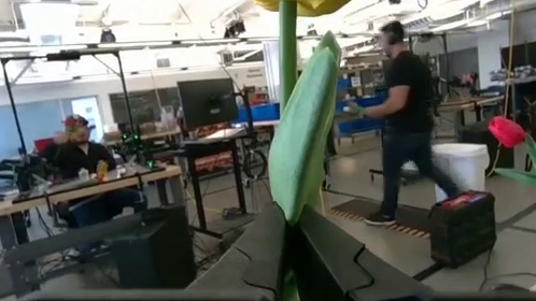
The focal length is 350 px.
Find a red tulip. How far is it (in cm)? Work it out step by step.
Pixel: (506, 130)
Endpoints: (493, 117), (519, 143)
Size in the image = sqrt((519 - 493)^2 + (143 - 117)^2) = 37 px
Actual size: about 5.0 cm
Distance from the camera = focal length * actual size / size in the image = 350 * 5.0 / 37 = 47.3 cm
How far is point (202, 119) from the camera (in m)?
3.085
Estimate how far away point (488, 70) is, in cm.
492.5
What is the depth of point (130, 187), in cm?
259.6
